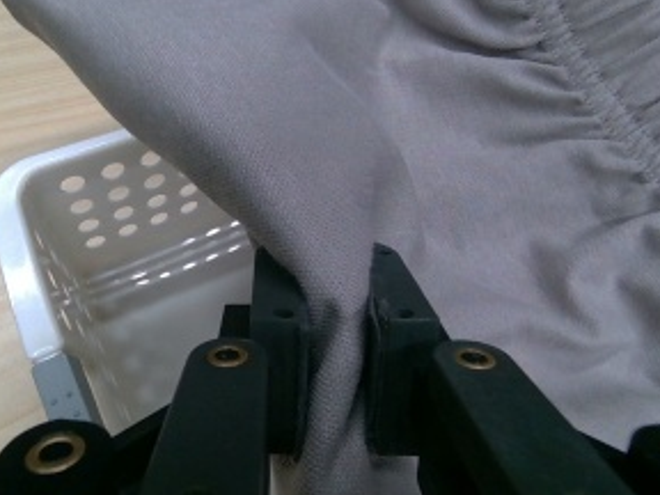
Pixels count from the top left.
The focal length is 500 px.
**Question:** What's the straight distance from the grey garment at (505, 177) over to the spot at pixel (342, 63)?
1. 13.9 cm
2. 6.4 cm
**Answer:** 2

**Question:** What's the straight distance from the spot at pixel (79, 342) over to the spot at pixel (173, 37)?
1. 18.4 cm
2. 11.1 cm
3. 30.6 cm
**Answer:** 2

**Question:** What's the straight distance from the spot at pixel (134, 95) over to the spot at pixel (599, 283)?
1. 7.5 cm
2. 27.6 cm
3. 14.3 cm
4. 3.9 cm
**Answer:** 3

**Question:** What's the straight distance from the spot at pixel (351, 143) over to the spot at pixel (532, 269)?
1. 8.0 cm
2. 3.8 cm
3. 5.5 cm
4. 2.6 cm
**Answer:** 1

**Question:** Guess how far the spot at pixel (351, 143) is from the lens.
1. 11.6 cm
2. 5.8 cm
3. 2.9 cm
4. 23.0 cm
**Answer:** 1

**Question:** Which one's nearer, the spot at pixel (79, 342) or the spot at pixel (134, 95)?
1. the spot at pixel (79, 342)
2. the spot at pixel (134, 95)
**Answer:** 2

**Question:** Let me know how far beyond the spot at pixel (173, 37) the grey garment at (505, 177) sits along the viewing direction.
1. 3.4 cm
2. 7.6 cm
3. 5.1 cm
**Answer:** 2

